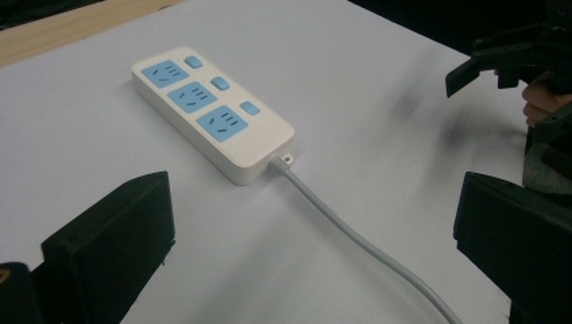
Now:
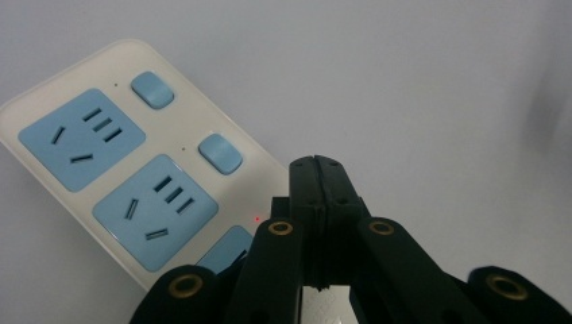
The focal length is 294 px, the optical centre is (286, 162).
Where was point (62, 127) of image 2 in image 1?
[157, 70]
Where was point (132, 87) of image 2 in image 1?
[185, 60]
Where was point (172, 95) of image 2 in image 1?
[201, 64]
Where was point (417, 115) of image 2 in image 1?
[328, 92]
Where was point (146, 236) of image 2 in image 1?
[187, 104]
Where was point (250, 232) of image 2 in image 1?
[230, 108]
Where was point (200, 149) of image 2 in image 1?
[211, 81]
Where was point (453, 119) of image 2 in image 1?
[350, 95]
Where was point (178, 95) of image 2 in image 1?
[204, 64]
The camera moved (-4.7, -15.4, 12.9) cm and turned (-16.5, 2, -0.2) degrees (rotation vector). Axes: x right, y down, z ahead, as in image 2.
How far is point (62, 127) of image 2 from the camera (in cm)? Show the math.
In image 1: (157, 70)
Lens distortion: small
Without the rotation = (157, 70) rotated by (16.5, -2, 0.2) degrees = (124, -39)
Parallax in y = -39 - 127 = -166 px
Pixels from centre = -39 - 162 = -201 px
Depth = (focal length * move down - pixels from centre * move ahead) / parallax = (294 * (-15.4) - (-201) * 12.9) / (-166) = (-4527.6 - (-2592.9)) / (-166) = -1934.7 / (-166) = 11.7 cm
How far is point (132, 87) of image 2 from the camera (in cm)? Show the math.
In image 1: (185, 60)
Lens distortion: small
Without the rotation = (185, 60) rotated by (16.5, -2, 0.2) degrees = (156, -52)
Parallax in y = -52 - 87 = -139 px
Pixels from centre = -52 - 162 = -214 px
Depth = (focal length * move down - pixels from centre * move ahead) / parallax = (294 * (-15.4) - (-214) * 12.9) / (-139) = (-4527.6 - (-2760.6)) / (-139) = -1767 / (-139) = 12.7 cm
